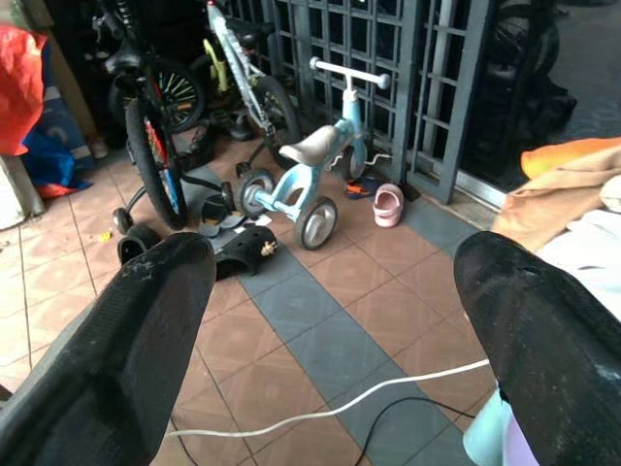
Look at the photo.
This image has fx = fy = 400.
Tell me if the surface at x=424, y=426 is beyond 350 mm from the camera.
yes

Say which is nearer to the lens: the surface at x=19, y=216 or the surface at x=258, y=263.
the surface at x=258, y=263

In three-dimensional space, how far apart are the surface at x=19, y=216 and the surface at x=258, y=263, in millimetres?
934 mm

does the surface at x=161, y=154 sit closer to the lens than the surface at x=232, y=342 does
no

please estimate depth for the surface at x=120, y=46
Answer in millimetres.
1229 mm

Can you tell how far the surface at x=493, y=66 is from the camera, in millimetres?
1090 mm

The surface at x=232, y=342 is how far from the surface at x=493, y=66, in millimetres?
1021 mm

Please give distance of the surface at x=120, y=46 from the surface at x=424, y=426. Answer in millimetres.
1355 mm

